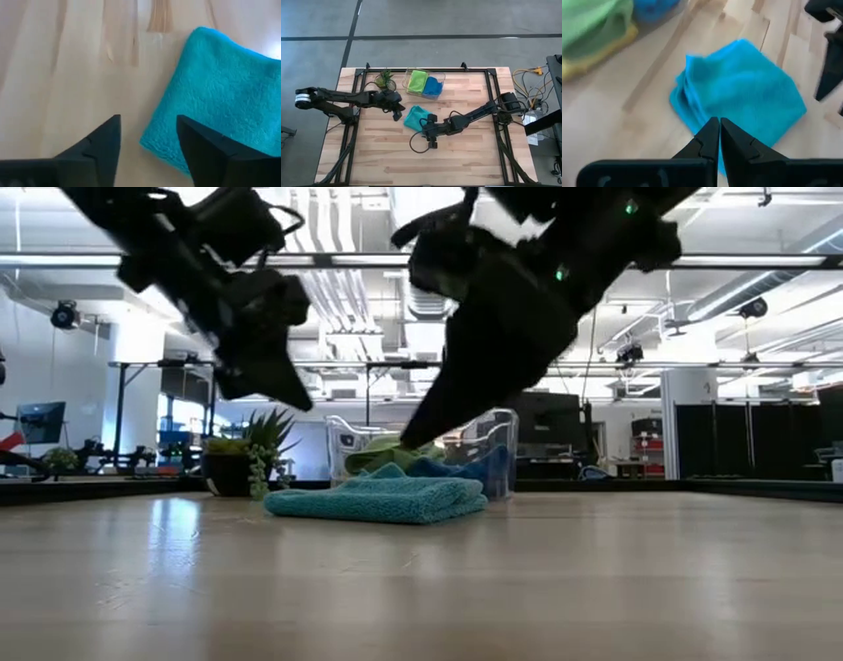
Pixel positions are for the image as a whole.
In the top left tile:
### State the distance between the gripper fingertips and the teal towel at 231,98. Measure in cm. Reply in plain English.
Straight-line range from the fingertips to the teal towel at 231,98: 10.3 cm.

